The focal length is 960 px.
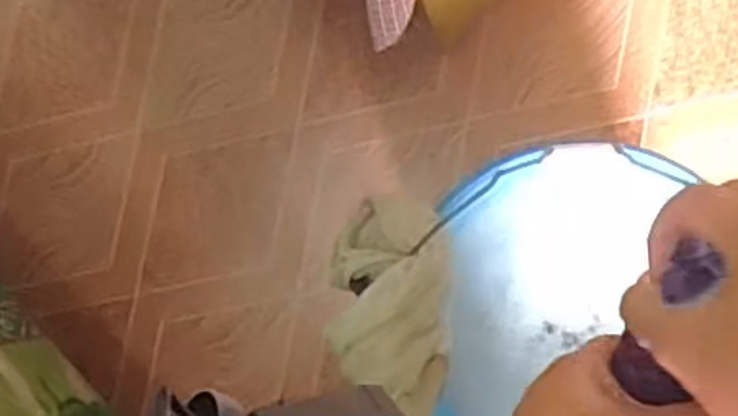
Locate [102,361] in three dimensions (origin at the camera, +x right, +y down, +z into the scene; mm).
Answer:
(-319, 182, 1150)

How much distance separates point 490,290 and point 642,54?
1.292 feet

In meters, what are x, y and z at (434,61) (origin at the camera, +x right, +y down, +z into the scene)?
(0.078, -0.175, 1.148)

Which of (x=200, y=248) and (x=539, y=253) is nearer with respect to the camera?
(x=539, y=253)

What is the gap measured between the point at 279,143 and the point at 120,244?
23.3cm

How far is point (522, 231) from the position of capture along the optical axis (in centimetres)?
87.1

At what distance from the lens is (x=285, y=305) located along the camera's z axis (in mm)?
1169

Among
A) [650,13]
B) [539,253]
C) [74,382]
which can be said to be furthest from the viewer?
[650,13]

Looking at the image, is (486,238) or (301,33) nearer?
(486,238)

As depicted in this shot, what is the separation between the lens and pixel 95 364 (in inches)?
45.13

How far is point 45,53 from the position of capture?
120.5 cm

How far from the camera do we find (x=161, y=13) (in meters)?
1.189

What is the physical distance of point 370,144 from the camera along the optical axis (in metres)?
1.163

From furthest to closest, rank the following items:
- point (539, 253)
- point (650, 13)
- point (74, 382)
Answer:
point (650, 13)
point (74, 382)
point (539, 253)

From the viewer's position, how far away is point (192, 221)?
3.899 ft

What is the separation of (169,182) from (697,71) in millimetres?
642

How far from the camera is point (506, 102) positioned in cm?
114.3

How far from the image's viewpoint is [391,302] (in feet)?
2.441

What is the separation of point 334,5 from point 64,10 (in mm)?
342

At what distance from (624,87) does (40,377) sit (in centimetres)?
70.7

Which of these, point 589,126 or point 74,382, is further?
point 589,126

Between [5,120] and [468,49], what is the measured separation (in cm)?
58.4

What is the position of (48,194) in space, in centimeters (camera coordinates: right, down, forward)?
(-40.3, -1.8, 120.4)
